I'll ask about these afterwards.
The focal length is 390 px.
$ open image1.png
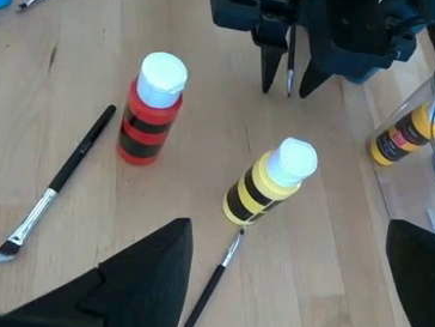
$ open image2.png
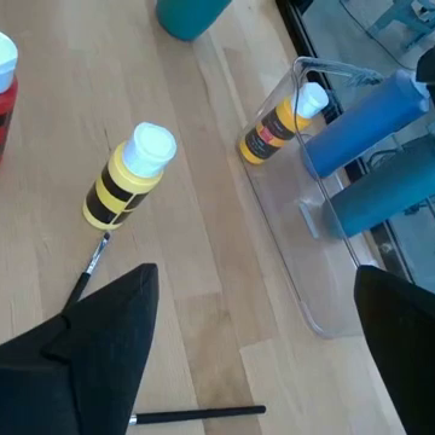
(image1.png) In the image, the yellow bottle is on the right.
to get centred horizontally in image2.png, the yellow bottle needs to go right.
